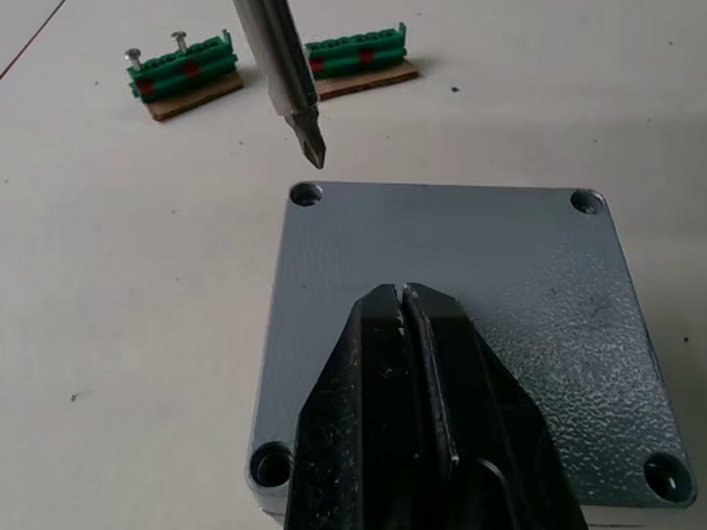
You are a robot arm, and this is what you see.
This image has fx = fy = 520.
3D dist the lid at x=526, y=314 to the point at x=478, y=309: 0.010 meters
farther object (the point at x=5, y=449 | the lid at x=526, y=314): The point at x=5, y=449
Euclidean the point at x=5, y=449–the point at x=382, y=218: 0.127 meters
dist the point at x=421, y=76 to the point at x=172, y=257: 0.141 meters
